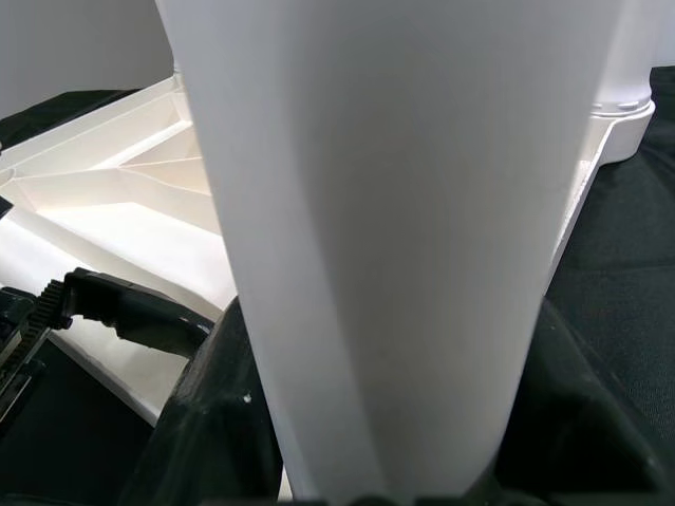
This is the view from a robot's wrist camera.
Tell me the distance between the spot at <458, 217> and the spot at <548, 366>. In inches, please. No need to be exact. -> 1 in.
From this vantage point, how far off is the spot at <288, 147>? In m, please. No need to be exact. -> 0.05 m.
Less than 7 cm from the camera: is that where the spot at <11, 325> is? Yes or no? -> No.
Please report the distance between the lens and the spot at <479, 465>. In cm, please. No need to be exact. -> 6 cm.
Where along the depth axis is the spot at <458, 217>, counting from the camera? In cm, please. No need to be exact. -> 6 cm.
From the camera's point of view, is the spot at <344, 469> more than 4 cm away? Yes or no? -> Yes.
